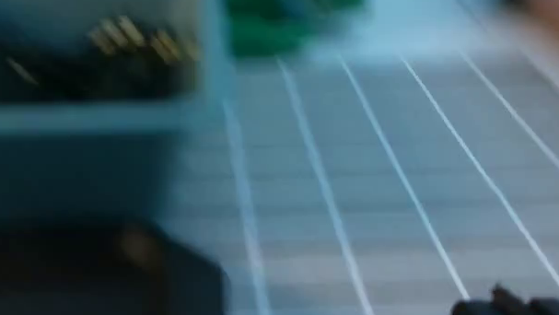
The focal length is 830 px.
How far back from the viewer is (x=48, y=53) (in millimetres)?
554

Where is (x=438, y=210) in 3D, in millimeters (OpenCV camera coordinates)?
(84, 28, 461)

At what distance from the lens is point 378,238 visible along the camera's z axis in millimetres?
436

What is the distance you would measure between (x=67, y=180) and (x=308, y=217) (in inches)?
5.18

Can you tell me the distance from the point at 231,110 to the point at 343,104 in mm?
76

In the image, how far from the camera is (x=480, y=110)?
22.36 inches

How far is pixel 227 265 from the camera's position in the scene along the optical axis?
40.8cm

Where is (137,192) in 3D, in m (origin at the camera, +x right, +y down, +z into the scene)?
(-0.069, 0.017, 0.401)

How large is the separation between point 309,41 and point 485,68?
0.13 metres

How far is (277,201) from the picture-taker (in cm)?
46.2

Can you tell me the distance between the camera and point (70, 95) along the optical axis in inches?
20.33

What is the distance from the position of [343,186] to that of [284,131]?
0.07m

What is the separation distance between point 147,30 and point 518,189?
27.0cm

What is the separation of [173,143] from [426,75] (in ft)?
0.93

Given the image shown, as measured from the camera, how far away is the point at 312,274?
408 mm

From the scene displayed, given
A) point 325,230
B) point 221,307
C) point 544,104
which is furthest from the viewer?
point 544,104

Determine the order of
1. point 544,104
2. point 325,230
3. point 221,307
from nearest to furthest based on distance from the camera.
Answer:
point 221,307
point 325,230
point 544,104

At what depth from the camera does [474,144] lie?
0.53 meters

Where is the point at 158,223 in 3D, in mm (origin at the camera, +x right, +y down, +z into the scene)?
(-61, 34, 422)

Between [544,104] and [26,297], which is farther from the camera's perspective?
[544,104]

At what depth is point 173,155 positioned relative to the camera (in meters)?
0.38

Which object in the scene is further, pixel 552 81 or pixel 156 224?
pixel 552 81

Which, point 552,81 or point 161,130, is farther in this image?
point 552,81
